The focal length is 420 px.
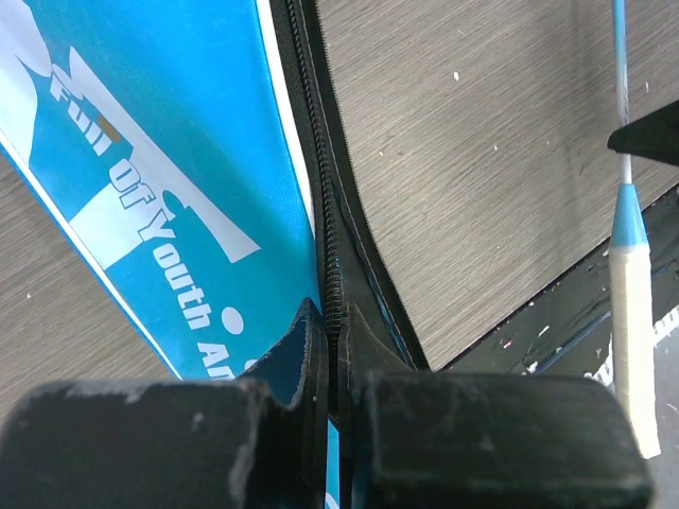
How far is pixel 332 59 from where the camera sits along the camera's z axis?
0.27 meters

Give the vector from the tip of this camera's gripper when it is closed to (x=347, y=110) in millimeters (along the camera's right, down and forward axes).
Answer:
(8, -117, 131)

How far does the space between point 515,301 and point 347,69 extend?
0.23 m

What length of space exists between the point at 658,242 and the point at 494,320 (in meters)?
0.18

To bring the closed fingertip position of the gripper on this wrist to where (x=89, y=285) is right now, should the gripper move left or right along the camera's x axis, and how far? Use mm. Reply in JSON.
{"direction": "left", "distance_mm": 150}

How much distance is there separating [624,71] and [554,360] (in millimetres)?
250

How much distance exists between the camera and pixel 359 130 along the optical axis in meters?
0.28

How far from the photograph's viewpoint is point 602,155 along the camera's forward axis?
350 mm

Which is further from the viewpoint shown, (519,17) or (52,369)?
(519,17)

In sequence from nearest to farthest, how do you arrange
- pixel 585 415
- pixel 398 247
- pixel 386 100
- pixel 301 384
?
pixel 585 415
pixel 301 384
pixel 386 100
pixel 398 247

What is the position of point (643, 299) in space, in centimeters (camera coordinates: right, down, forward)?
(22.3, 3.1, 30.3)

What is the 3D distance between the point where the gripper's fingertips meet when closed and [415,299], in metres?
0.18

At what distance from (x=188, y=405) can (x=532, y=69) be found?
36.0 centimetres

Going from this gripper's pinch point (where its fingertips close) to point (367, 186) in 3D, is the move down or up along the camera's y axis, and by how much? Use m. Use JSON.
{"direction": "up", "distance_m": 0.068}

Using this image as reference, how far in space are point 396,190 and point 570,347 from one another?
0.730ft

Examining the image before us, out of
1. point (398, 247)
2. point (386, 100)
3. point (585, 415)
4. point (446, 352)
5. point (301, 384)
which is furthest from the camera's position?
point (446, 352)

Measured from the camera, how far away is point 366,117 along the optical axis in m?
0.28

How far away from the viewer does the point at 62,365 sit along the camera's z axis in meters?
0.25

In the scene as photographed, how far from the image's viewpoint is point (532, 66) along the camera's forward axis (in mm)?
316

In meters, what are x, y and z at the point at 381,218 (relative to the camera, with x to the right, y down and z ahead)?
(0.029, -0.027, 0.300)

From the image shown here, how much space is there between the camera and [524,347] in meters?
0.36

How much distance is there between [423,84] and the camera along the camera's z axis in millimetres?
293

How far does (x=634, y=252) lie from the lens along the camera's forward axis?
0.30 m

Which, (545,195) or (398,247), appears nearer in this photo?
(398,247)

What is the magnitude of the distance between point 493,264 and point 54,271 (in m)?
0.31

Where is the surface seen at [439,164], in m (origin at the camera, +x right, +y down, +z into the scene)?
(0.073, -0.068, 0.307)
